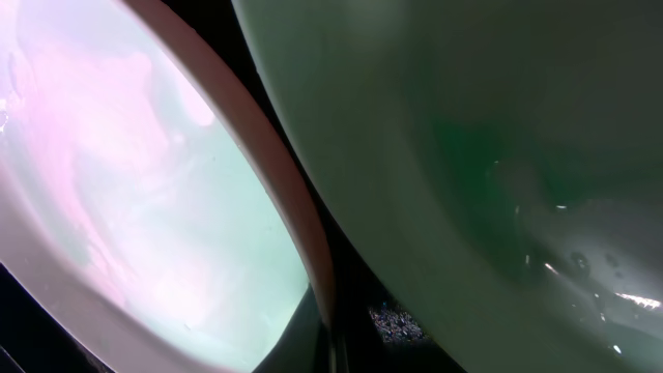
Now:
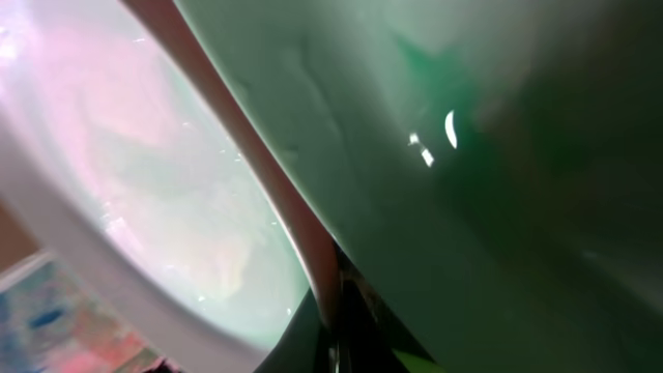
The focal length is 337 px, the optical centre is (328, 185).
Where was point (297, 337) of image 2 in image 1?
on the gripper
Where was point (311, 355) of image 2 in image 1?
on the gripper
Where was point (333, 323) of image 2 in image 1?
on the gripper
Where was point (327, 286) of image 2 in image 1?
on the gripper
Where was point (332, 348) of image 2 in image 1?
on the gripper
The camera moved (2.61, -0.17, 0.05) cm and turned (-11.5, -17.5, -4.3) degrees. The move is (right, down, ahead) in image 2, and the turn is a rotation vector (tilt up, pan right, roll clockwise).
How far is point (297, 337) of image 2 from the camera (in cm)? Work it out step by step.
In image 1: it moves with the camera, so can't triangulate
Depth ~ 6.5 cm
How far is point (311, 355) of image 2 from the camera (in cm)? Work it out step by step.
In image 1: it moves with the camera, so can't triangulate
Depth ~ 6.0 cm
